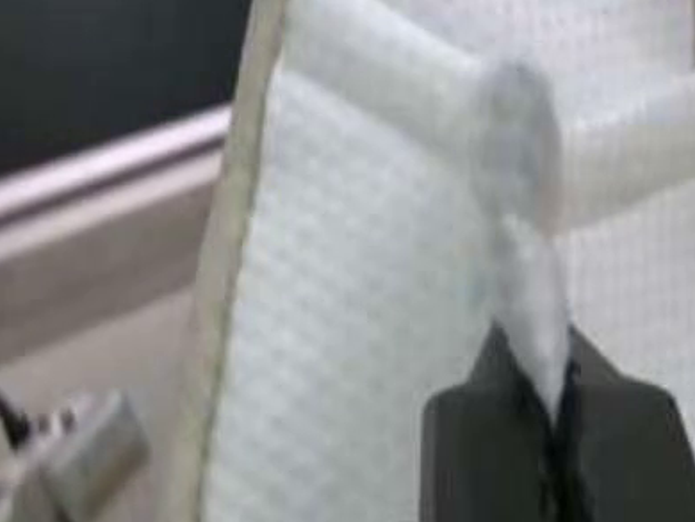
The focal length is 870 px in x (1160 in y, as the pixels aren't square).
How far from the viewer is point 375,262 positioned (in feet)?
0.567

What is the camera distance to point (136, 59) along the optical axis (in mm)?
5566

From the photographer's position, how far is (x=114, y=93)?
554.5cm

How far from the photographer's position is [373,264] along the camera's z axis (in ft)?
0.567

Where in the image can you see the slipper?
(453, 211)

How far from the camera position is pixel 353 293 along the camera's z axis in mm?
172
